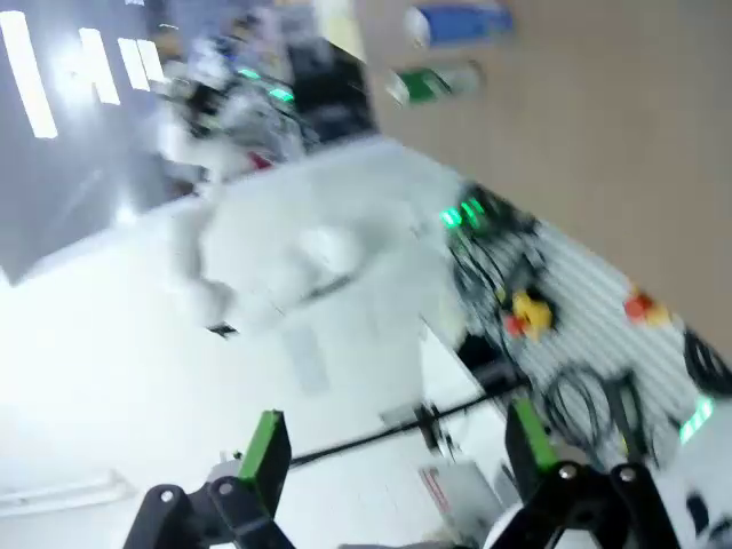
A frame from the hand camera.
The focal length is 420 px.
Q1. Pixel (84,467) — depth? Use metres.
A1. 2.026

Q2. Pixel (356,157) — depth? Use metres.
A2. 1.796

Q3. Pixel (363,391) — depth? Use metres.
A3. 2.516

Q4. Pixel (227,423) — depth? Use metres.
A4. 2.246

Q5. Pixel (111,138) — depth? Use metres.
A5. 3.310

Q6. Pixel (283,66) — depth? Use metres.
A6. 2.279

